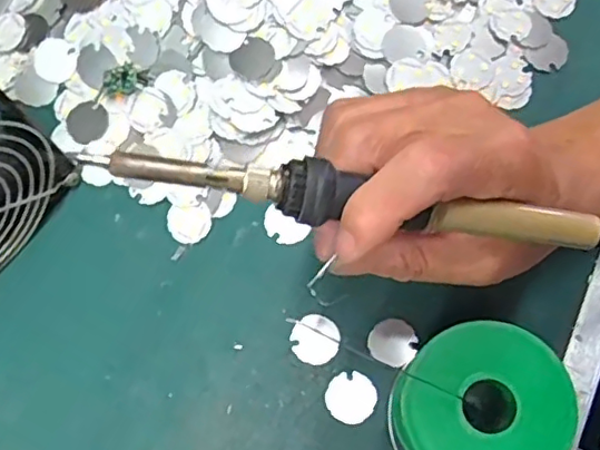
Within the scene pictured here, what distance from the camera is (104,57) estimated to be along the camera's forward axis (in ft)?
1.231

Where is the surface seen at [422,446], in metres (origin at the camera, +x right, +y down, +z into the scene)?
(0.050, 0.089, 0.260)

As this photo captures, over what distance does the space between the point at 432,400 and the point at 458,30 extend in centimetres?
22.1

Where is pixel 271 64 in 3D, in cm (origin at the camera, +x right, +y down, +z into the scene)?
(-1.6, -8.7, 35.8)

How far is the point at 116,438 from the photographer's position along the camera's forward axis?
33.2 centimetres

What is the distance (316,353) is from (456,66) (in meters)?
0.188

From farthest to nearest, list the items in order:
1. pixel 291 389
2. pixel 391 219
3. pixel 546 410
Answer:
pixel 291 389
pixel 546 410
pixel 391 219

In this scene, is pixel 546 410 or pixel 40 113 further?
pixel 40 113

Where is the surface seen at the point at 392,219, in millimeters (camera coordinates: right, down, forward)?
(29, -2, 206)

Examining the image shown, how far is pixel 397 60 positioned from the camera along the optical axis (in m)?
0.374

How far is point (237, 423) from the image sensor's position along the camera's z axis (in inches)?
12.97

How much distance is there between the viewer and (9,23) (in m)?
0.388

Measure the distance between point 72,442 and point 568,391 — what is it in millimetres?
241

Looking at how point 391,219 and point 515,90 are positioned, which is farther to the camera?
point 515,90

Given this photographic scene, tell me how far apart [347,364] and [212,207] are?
0.112 meters

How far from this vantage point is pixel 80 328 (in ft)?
1.139

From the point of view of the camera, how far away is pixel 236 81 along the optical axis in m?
0.357

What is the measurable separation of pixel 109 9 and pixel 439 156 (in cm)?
25.3

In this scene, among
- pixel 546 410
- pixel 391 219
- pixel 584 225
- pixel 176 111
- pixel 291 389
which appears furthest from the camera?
pixel 176 111

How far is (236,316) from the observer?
345 millimetres

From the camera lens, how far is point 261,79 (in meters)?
0.358

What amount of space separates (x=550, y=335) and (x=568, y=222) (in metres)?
0.128

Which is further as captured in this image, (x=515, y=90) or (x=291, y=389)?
(x=515, y=90)
